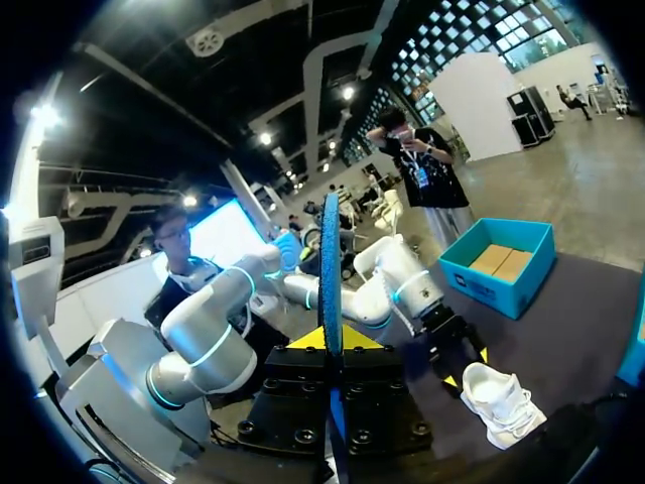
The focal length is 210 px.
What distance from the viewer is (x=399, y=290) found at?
470 millimetres

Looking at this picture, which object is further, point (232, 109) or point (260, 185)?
point (260, 185)

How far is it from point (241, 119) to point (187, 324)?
622.7 cm

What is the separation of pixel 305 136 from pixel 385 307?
7.406 meters

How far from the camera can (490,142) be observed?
4025 mm

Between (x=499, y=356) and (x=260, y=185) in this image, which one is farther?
(x=260, y=185)

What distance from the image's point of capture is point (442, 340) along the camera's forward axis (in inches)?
14.81

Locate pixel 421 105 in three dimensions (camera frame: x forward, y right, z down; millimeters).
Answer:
(5261, 2736, -4553)

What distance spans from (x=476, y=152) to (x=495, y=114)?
1614mm

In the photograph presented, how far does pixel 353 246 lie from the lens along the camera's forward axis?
13.772 ft

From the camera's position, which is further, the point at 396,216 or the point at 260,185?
the point at 260,185

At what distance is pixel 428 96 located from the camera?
4753 millimetres

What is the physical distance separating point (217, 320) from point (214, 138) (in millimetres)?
6256

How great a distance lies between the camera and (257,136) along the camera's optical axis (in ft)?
18.111

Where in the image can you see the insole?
(331, 268)

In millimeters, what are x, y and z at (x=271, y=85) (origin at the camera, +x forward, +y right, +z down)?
(4178, -1694, -4272)

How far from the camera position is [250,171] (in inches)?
253.62

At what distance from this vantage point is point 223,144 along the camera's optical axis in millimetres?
5034
